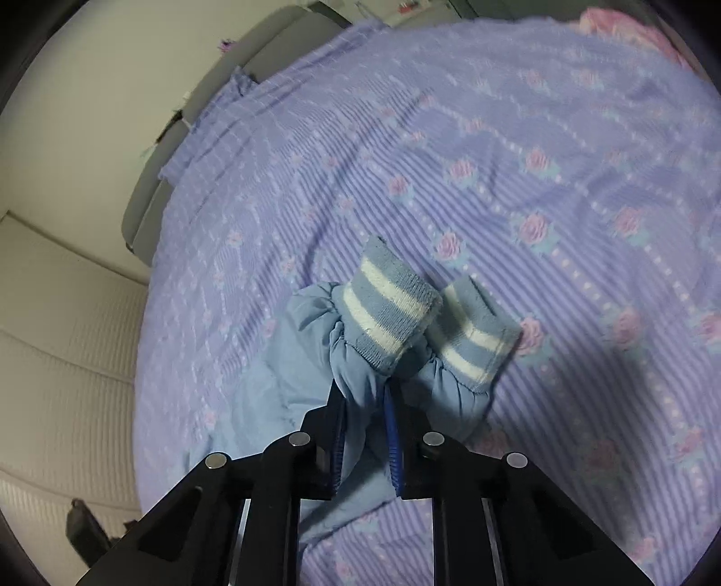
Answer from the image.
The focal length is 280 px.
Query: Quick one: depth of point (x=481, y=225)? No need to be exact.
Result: 16 centimetres
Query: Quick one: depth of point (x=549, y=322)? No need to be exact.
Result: 13 centimetres
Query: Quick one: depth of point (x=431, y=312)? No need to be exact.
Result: 12 centimetres
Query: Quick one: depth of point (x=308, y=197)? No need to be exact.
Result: 30 centimetres
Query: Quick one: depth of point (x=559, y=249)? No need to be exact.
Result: 13 centimetres
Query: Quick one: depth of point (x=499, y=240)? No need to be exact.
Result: 16 centimetres
